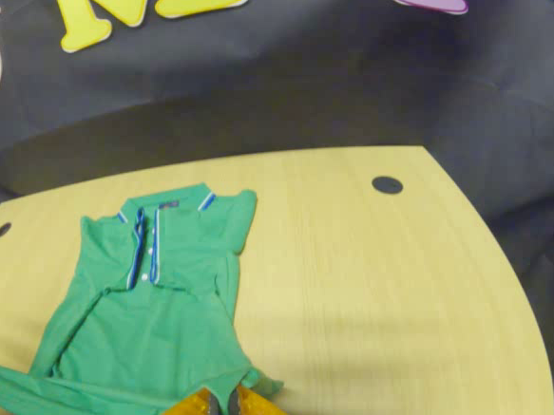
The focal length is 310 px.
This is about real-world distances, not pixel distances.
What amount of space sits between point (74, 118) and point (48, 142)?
0.108 metres

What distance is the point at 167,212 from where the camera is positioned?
48.5 cm

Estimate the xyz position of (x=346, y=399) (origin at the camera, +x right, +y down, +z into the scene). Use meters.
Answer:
(0.078, 0.207, 0.238)

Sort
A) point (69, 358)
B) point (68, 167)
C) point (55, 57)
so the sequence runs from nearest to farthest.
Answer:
point (69, 358)
point (55, 57)
point (68, 167)

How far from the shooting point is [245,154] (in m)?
0.633

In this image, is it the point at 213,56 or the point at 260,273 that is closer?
the point at 260,273

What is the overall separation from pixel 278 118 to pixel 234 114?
0.083 meters

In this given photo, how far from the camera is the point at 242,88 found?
49.8 centimetres

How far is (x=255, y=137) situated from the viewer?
1.949ft

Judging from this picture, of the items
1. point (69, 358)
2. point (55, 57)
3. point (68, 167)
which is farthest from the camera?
point (68, 167)

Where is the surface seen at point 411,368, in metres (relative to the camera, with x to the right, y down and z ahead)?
(0.153, 0.182, 0.258)

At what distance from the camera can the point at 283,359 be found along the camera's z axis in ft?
0.922

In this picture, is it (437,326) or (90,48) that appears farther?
(90,48)

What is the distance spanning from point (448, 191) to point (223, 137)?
0.444 m

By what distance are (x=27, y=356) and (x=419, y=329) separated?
51.7cm

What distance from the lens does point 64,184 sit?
62.8cm

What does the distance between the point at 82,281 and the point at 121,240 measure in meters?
0.107

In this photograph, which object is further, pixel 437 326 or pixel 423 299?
pixel 423 299

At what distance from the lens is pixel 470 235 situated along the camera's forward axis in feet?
1.359

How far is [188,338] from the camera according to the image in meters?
0.299

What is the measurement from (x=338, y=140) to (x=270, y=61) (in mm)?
234

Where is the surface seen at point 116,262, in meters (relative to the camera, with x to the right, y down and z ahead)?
(-0.236, 0.087, 0.397)

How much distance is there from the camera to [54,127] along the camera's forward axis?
0.504 m
